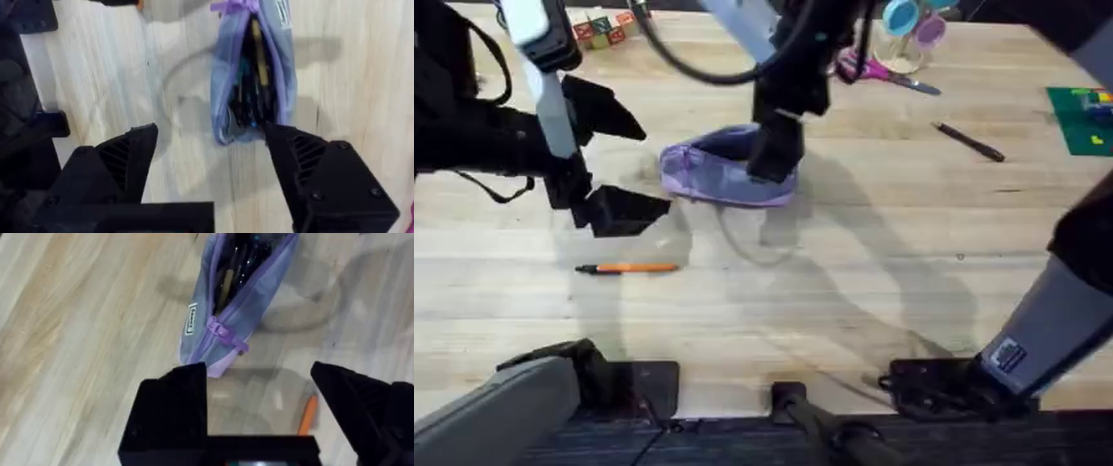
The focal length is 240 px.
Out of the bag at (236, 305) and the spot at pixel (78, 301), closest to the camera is the bag at (236, 305).
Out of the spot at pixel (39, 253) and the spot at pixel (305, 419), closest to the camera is the spot at pixel (305, 419).
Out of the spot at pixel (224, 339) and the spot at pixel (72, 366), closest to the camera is the spot at pixel (224, 339).
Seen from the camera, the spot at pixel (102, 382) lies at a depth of 34.4 centimetres.
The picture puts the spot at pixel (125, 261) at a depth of 37.4 centimetres.
